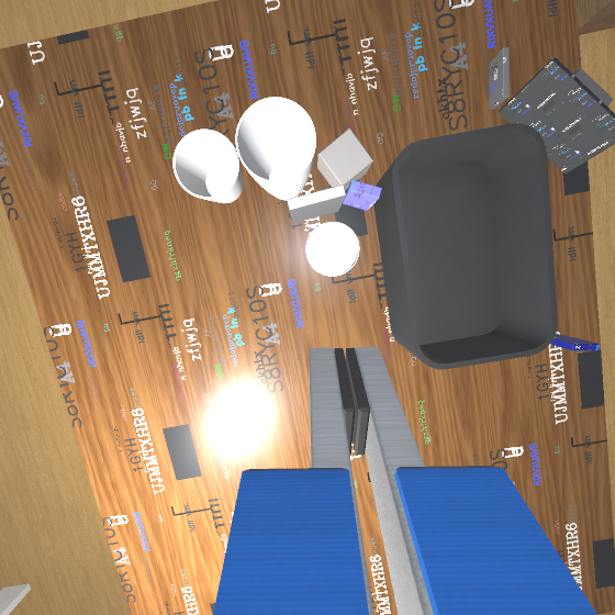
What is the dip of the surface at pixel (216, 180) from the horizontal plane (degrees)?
0°
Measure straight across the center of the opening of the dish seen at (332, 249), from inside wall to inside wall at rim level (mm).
85 mm
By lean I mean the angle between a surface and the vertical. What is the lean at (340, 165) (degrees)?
90°
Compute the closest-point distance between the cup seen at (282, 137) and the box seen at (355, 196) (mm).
57 mm
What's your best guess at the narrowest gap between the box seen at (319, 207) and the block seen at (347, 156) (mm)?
12 mm
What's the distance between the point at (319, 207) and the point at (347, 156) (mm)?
86 mm
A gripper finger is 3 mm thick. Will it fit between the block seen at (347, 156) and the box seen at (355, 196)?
yes
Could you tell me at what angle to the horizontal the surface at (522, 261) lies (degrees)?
90°
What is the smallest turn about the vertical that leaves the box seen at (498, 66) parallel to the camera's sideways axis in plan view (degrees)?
85°
